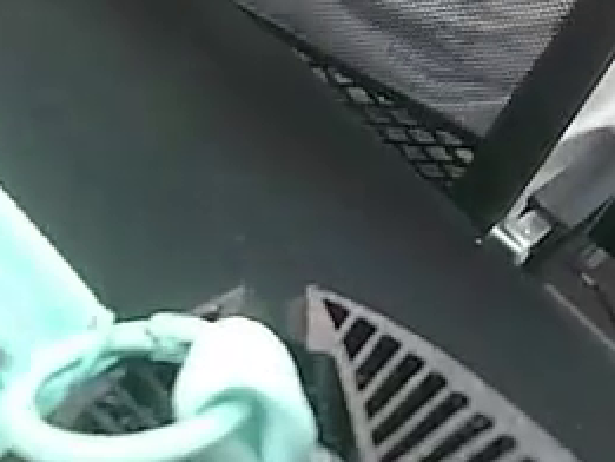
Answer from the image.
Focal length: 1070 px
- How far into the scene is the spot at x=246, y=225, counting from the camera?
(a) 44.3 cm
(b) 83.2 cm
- (a)
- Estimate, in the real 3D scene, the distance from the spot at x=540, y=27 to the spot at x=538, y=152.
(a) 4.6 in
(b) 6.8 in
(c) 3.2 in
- (c)
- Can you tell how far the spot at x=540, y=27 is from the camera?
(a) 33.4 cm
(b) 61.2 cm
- (b)
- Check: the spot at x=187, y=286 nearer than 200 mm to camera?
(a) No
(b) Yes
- (a)
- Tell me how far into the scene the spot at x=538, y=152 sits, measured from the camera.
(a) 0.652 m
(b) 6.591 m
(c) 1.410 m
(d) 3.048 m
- (a)
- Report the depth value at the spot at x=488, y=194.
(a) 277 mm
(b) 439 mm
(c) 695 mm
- (c)
